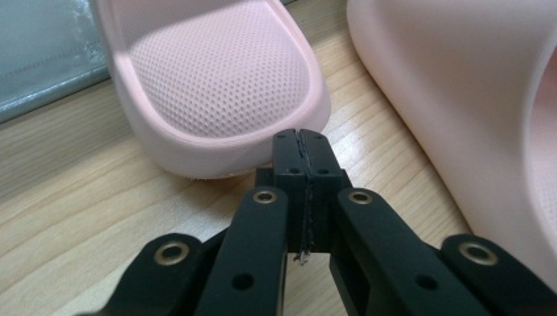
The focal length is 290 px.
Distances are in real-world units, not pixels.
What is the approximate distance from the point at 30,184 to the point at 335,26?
0.196 m

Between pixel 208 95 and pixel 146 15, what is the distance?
5.5 cm

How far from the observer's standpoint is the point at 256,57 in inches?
4.71

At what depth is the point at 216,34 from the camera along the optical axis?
0.409 ft

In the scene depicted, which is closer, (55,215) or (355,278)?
(355,278)

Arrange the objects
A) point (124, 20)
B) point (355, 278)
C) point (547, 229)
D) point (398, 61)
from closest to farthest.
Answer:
point (355, 278)
point (547, 229)
point (124, 20)
point (398, 61)

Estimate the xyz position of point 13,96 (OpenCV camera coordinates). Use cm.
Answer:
(-13.5, -3.1, 14.5)

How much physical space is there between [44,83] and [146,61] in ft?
0.260

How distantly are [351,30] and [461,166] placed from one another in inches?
4.08

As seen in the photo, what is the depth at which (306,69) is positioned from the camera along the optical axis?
12.1 cm

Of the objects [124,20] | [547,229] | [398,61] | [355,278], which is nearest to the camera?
[355,278]

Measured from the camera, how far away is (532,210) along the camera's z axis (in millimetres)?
105

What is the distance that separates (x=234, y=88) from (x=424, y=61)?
9.0 cm

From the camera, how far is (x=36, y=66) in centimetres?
15.7

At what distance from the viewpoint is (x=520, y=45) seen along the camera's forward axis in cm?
9.6

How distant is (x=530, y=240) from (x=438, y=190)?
41 millimetres

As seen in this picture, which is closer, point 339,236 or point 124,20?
point 339,236

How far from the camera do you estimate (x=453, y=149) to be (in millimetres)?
128

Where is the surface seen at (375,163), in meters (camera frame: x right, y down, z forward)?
(0.050, 0.003, 0.146)

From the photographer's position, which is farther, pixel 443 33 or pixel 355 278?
pixel 443 33

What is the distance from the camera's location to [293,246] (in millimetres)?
83

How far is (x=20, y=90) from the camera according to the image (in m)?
0.148

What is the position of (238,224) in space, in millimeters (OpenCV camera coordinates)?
(-9, 15, 65)
